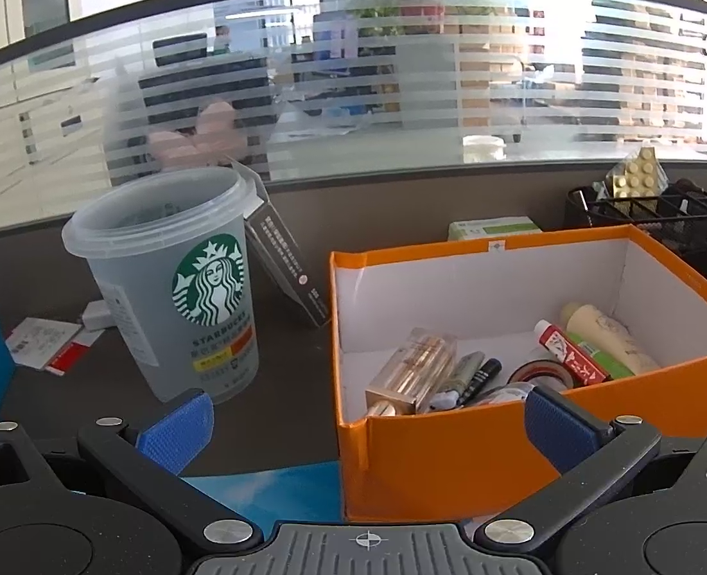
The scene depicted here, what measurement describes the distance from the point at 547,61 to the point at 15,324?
74.4cm

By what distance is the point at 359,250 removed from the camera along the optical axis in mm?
534

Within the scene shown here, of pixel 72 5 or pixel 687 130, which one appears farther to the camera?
pixel 72 5

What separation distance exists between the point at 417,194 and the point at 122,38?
0.364 metres

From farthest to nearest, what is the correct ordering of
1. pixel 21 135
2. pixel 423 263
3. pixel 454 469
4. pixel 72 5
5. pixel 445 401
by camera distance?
pixel 72 5, pixel 21 135, pixel 423 263, pixel 445 401, pixel 454 469

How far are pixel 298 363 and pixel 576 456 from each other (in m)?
0.363

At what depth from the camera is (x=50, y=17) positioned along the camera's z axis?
94.1 centimetres

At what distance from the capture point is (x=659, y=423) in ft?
0.806

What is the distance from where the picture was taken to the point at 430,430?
23.2 cm

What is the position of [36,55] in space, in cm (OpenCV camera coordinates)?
(-35.9, -25.6, 40.4)

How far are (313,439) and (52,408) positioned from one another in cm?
27.2

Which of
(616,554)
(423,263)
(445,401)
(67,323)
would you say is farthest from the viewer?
(67,323)

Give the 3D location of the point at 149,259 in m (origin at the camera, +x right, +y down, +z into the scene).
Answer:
(-0.143, -0.019, 0.314)

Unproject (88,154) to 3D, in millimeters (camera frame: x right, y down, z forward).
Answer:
(-302, -148, 469)

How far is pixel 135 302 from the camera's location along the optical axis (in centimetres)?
33.2

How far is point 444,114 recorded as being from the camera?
1.557ft

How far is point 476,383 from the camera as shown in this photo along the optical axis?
368mm

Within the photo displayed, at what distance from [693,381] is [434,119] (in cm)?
35.9

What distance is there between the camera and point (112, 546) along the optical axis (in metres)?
0.054

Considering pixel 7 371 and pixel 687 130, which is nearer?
pixel 7 371

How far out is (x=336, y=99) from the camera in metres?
0.462

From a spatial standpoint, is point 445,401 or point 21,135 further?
point 21,135

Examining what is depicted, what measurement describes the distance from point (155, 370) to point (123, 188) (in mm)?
168
